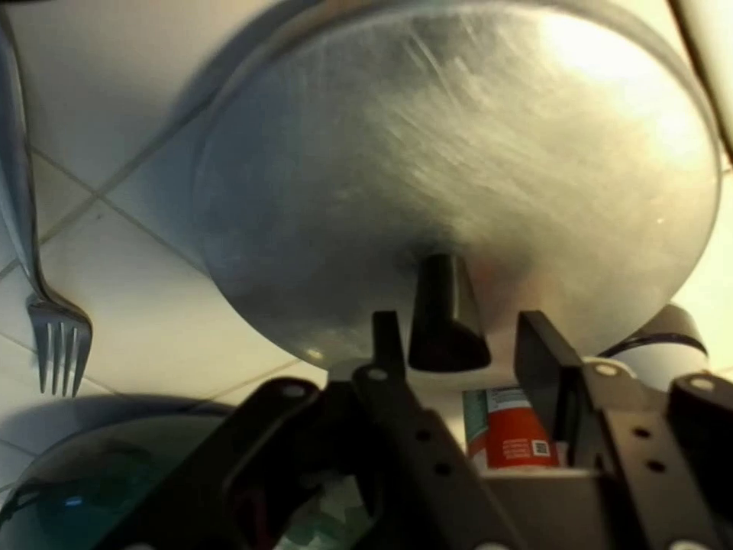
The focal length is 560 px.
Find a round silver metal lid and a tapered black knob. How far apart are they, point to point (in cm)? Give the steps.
Round silver metal lid: at (464, 169), depth ≈ 14.0 cm
Tapered black knob: at (447, 308), depth ≈ 14.4 cm
Gap across the image ≈ 3.5 cm
Depth gap = 14.4 − 14.0 = 0.4 cm
Total distance = √(gap across the image² + depth gap²) = √(3.5² + 0.4²) = 3.5 cm
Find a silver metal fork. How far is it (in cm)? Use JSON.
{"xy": [59, 328], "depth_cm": 24.6}
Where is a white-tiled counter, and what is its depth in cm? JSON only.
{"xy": [150, 306], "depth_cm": 24.0}
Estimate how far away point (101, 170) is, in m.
0.187
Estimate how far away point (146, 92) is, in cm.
16.5
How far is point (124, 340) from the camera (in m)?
0.260
